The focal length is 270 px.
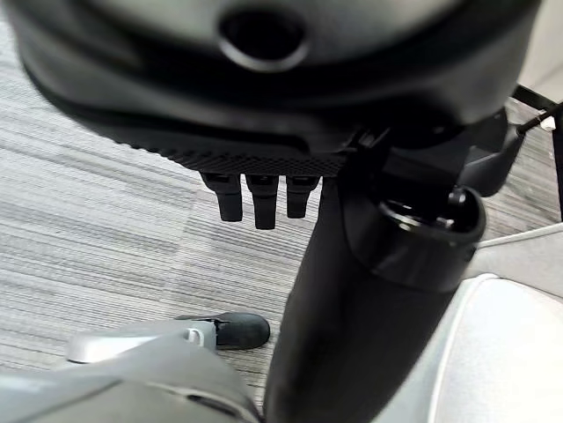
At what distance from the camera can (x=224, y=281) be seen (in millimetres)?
569

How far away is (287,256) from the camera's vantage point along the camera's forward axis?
0.608 meters

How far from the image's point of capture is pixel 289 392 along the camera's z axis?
98 mm

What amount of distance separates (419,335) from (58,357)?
666 mm

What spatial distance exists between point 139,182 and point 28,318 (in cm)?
32.0

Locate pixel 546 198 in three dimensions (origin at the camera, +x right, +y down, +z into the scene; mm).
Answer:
(756, -69, 795)

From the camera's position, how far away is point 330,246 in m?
0.074

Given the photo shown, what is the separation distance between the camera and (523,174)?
0.794 metres

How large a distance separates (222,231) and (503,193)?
0.778 meters

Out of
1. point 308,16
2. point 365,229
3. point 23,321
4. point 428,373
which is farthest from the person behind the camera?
point 23,321

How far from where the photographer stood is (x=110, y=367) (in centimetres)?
14.3

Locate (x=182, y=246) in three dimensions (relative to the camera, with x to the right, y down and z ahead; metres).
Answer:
(-0.236, 0.052, 0.566)

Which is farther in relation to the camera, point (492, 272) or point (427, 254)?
point (492, 272)

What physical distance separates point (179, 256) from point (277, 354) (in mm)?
515

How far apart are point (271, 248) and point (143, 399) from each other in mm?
484

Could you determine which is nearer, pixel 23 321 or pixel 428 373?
pixel 428 373

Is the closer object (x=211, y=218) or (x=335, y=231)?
(x=335, y=231)

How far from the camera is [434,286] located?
0.219 ft

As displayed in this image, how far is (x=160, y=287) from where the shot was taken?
54.3 cm

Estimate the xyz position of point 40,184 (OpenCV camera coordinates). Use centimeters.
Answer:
(-51.2, -7.5, 53.6)

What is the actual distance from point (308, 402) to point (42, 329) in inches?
24.95

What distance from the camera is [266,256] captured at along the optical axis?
23.53 inches

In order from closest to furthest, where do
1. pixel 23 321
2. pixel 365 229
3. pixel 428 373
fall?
pixel 365 229 → pixel 428 373 → pixel 23 321
